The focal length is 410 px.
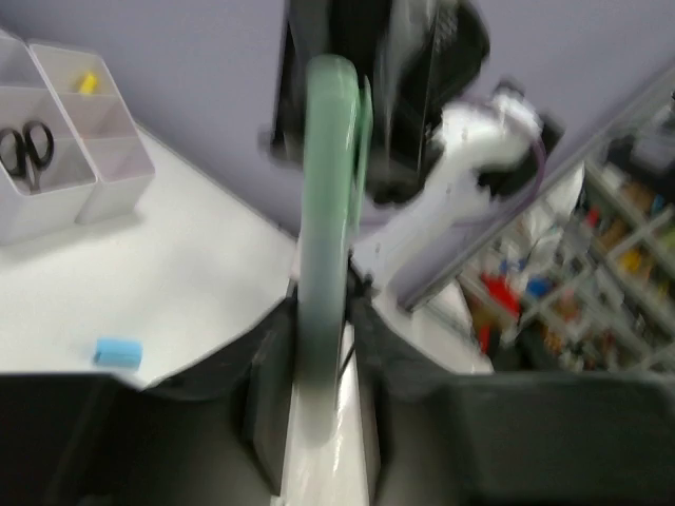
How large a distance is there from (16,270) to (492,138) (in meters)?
0.48

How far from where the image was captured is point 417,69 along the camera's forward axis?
189 millimetres

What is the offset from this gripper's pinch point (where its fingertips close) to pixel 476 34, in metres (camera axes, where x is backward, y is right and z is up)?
(-0.109, 0.091, 0.158)

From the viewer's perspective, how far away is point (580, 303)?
3.77 m

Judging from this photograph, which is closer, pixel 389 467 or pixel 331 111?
pixel 389 467

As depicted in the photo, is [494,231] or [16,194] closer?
[16,194]

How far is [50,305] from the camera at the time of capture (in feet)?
1.29

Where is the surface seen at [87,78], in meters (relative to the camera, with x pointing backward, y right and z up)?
(-0.510, -0.317, 0.226)

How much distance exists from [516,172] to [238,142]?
519mm

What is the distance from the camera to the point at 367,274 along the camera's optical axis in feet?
1.81

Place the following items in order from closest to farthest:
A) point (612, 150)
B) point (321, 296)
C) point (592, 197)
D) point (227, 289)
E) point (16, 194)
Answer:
point (321, 296), point (16, 194), point (227, 289), point (612, 150), point (592, 197)

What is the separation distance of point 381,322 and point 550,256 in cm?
93.3

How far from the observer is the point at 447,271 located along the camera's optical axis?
0.89 m

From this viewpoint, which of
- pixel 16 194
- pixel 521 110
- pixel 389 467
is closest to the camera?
pixel 389 467

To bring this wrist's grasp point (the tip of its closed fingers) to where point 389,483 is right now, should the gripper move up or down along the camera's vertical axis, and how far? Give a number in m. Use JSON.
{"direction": "down", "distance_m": 0.019}

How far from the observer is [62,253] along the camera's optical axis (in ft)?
1.45

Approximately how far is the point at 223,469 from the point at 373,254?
1.619 ft

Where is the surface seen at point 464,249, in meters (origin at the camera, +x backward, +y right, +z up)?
(-0.873, 0.262, 0.021)

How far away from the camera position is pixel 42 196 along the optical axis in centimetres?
38.9

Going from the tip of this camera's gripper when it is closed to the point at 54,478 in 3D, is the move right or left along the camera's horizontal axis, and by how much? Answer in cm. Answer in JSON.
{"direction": "left", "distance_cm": 1.6}

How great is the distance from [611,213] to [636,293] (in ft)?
2.61

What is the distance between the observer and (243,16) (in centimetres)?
68.5

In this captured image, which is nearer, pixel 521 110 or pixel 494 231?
pixel 521 110

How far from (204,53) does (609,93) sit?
0.71 meters

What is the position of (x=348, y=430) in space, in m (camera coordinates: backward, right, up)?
(-0.550, 0.011, -0.230)

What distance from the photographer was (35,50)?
0.43 m

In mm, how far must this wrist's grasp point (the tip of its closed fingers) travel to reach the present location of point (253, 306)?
470
